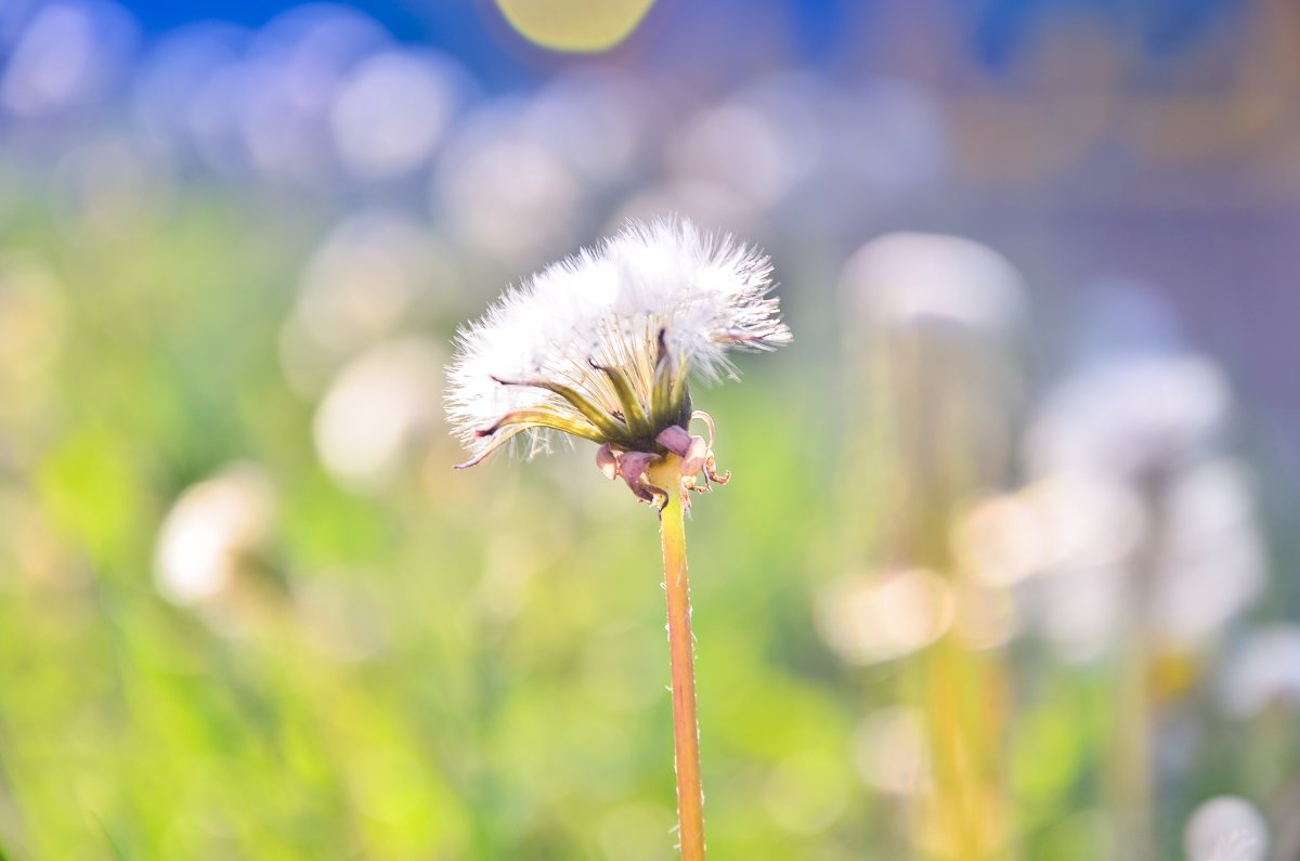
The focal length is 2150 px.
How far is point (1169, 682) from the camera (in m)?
0.305
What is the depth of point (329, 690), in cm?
37.4
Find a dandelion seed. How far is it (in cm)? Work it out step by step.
Position in the image: (616, 350)
Edges: (453, 420), (769, 285)
Size in the image = sqrt((769 - 453)^2 + (420 - 285)^2) = 344 px
Actual size ≈ 3.3 cm
Distance = focal length * actual size / size in the image = 2150 * 3.3 / 344 = 20.6 cm
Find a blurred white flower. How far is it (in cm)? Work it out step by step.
Position in the image: (1130, 416)
Edges: (1026, 442), (1226, 393)
Size in the image = sqrt((1226 - 1026)^2 + (442 - 393)^2) = 206 px
Actual size ≈ 3.4 cm
Distance = focal length * actual size / size in the image = 2150 * 3.4 / 206 = 35.5 cm
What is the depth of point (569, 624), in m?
0.439
